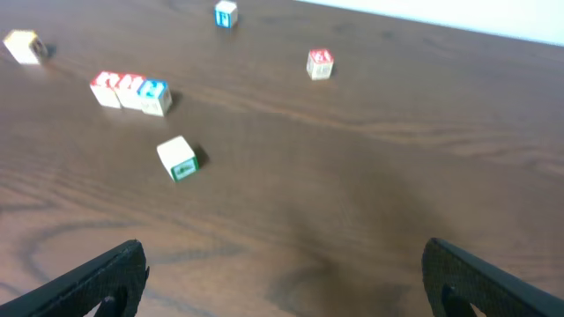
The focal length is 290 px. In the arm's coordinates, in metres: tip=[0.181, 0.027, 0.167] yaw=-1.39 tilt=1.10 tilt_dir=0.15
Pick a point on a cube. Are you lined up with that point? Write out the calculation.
Cube: pixel (105, 90)
Spot straight below the gripper: below the picture
Error right in the picture ≈ -0.210 m
Error up in the picture ≈ 0.252 m
Picture right, in the arm's axes = (cos(yaw), sin(yaw)) = (cos(-1.39), sin(-1.39)) = (0.180, -0.984)
Picture up, in the arm's axes = (-sin(yaw), cos(yaw)) = (0.984, 0.180)
Move = error right * picture right + error up * picture up = -0.210 * (0.180, -0.984) + 0.252 * (0.984, 0.180) = (0.210, 0.252) m
Target = tip + move = (0.181, 0.027) + (0.210, 0.252) = (0.391, 0.279) m
Length of the move = sqrt(0.210^2 + 0.252^2) = 0.328 m
Lined up (within 0.02 m)? 0.328 >= 0.02, so no
